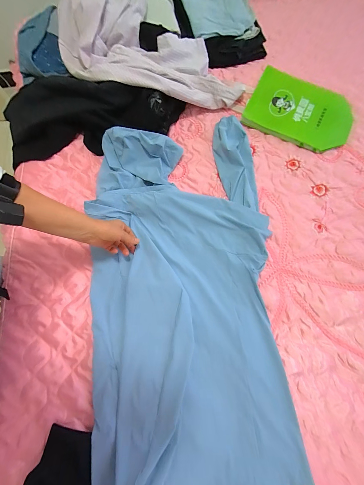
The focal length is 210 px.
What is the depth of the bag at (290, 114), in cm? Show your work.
Endpoints: (253, 93), (349, 133)
True size ≈ 32.1 cm
Apparent size = √((349 − 253)² + (133 − 93)²) = 104 px
Distance from the camera = focal length × true size / apparent size = 210 × 32.1 / 104 = 64.8 cm
